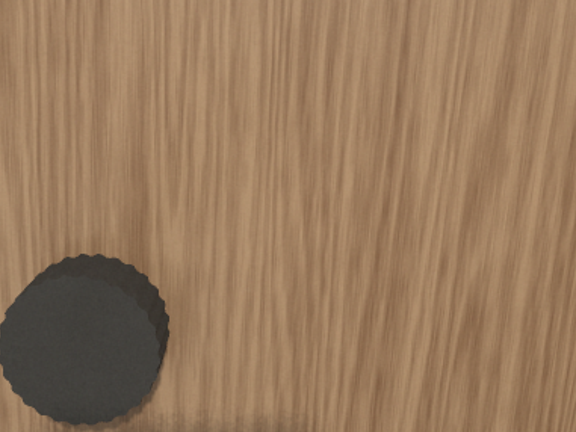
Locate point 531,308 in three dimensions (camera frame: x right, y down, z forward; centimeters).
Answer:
(5.3, 2.0, 16.2)

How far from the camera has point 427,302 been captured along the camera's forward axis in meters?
0.161

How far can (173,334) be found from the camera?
0.162m

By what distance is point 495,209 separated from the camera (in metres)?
0.156

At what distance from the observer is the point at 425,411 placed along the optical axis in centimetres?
16.8

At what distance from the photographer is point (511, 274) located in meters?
0.160

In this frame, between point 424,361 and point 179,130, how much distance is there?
0.243ft

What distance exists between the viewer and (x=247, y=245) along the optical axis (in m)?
0.157

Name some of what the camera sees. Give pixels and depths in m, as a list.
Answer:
- cap (85, 340): 0.146 m

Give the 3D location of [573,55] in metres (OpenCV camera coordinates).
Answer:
(0.057, -0.032, 0.149)

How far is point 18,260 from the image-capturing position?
0.514 feet

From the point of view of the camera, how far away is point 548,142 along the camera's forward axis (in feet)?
0.502

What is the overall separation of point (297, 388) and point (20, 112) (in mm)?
84
